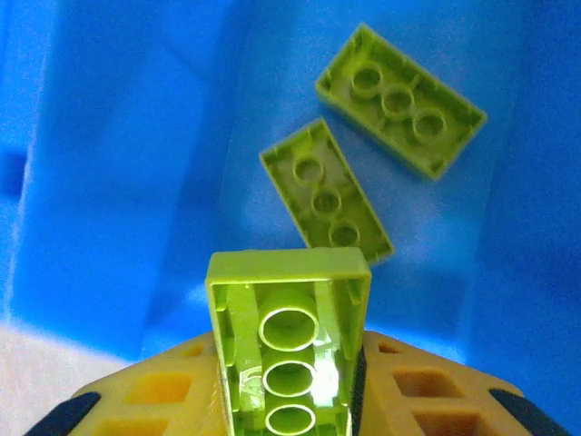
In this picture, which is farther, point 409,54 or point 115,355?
point 409,54

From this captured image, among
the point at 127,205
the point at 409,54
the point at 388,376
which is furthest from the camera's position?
the point at 409,54

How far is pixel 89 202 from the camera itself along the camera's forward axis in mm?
93

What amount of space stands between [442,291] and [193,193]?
0.121 metres

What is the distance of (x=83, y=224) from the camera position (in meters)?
0.093

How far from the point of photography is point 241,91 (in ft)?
0.580

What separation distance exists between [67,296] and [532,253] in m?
0.146

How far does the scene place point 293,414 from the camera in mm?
92

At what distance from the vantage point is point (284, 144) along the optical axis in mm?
154

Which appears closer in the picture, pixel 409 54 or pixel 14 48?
pixel 14 48

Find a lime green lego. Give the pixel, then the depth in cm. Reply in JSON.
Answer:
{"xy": [289, 345], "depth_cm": 7.8}

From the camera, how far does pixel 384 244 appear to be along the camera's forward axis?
151 mm

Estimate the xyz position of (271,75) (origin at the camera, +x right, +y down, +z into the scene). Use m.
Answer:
(-0.007, -0.070, 0.174)

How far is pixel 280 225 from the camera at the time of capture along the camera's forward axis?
0.176 meters

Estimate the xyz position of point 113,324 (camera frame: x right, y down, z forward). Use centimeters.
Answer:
(-5.6, 3.4, 11.4)

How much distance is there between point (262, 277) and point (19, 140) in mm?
60

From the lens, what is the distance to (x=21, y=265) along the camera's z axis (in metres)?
0.077

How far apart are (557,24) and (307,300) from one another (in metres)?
0.153
